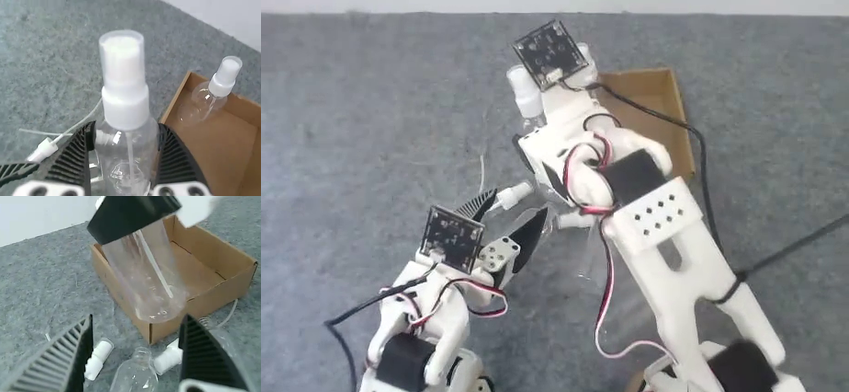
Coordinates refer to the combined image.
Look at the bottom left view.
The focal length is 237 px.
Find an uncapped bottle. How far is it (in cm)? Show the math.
Location: (132, 385)
Edges: (114, 376), (157, 376)
Apparent span = 157 - 114 = 43 px
Actual span ≈ 4.1 cm
Distance from the camera = focal length × actual span / apparent span = 237 × 4.1 / 43 = 22.6 cm
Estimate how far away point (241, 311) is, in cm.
26.3
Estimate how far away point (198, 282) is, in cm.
30.1
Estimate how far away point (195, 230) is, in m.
0.311
